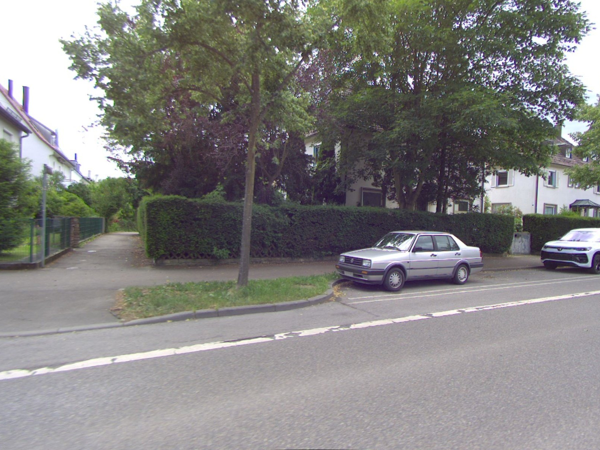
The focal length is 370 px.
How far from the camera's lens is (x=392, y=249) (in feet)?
29.7

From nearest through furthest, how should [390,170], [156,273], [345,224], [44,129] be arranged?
[156,273], [345,224], [390,170], [44,129]

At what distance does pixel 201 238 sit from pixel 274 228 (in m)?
2.41

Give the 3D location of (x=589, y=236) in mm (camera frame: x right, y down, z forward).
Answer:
(10760, 399, 13207)

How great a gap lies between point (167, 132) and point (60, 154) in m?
30.4

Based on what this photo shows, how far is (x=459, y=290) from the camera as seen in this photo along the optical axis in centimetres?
857

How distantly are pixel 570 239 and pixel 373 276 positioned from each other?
1009 centimetres

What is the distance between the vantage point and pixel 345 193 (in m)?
21.9

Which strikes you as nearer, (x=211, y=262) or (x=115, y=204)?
(x=211, y=262)

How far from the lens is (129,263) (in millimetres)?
10756

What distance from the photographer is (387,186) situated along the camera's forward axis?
20.5m

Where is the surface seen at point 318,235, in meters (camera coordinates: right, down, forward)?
(0.64, 0.34, 12.77)

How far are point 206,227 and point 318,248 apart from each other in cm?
408

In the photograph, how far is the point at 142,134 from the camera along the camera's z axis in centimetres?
762

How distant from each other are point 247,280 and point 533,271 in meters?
10.0

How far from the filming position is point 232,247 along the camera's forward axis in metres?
11.7

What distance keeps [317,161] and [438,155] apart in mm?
6459

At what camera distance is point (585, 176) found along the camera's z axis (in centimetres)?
1893

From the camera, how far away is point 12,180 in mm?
10456

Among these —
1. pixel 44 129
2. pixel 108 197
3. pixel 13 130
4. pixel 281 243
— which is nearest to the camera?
pixel 281 243

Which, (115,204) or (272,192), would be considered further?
(115,204)

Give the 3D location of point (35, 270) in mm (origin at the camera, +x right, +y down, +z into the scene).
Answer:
(-6347, 1047, 9188)
